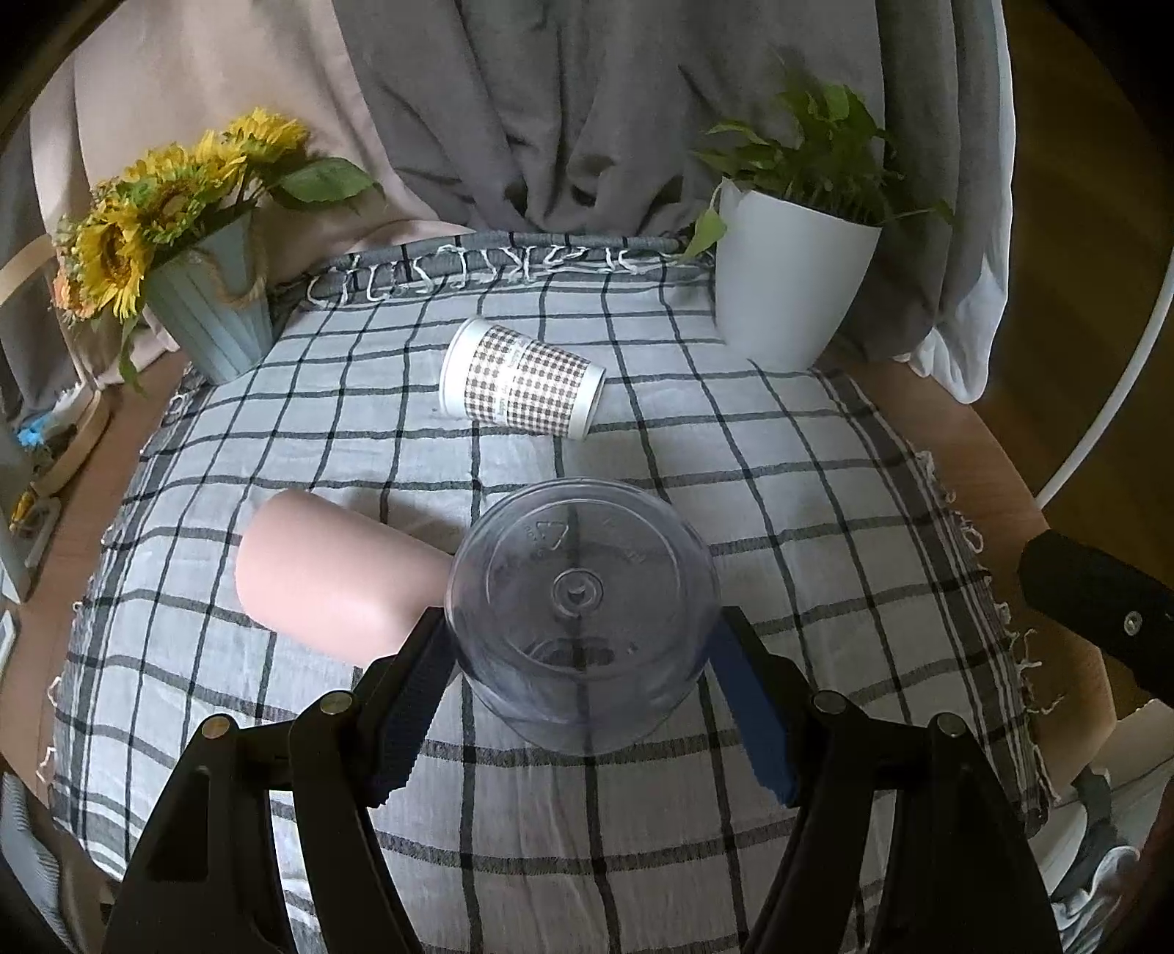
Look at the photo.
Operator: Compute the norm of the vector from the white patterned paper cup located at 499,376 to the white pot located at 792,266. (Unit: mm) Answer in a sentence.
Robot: A string stretched from the white patterned paper cup located at 499,376 to the white pot located at 792,266 would measure 233 millimeters.
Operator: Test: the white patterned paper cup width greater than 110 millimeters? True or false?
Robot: false
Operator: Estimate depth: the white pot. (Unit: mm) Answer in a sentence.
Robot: The distance between the lens and the white pot is 280 millimeters.
